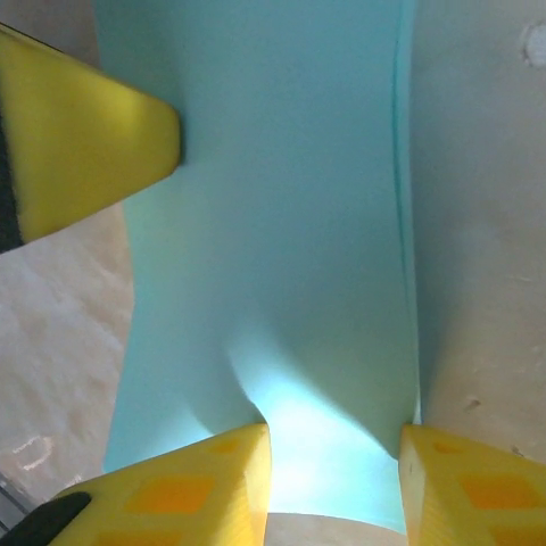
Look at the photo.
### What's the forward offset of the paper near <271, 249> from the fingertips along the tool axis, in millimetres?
That'd be 26 millimetres.

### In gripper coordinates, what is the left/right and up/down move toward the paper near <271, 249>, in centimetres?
It's 1.5 centimetres to the left and 3.4 centimetres up in the gripper's frame.

